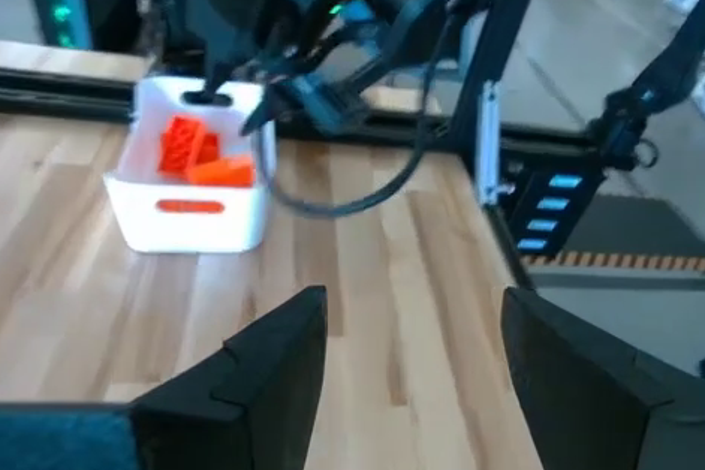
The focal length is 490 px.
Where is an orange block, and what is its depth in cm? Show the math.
Pixel: (231, 171)
Edges: (187, 172), (255, 172)
Apparent size = 255 − 187 = 68 px
Actual size ≈ 6.8 cm
Distance from the camera = focal length × actual size ÷ apparent size = 490 × 6.8 ÷ 68 = 49.0 cm
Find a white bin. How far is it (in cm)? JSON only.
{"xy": [160, 231], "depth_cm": 43.4}
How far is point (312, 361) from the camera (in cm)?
8.6
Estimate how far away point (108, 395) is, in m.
0.34
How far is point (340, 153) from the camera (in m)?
0.63
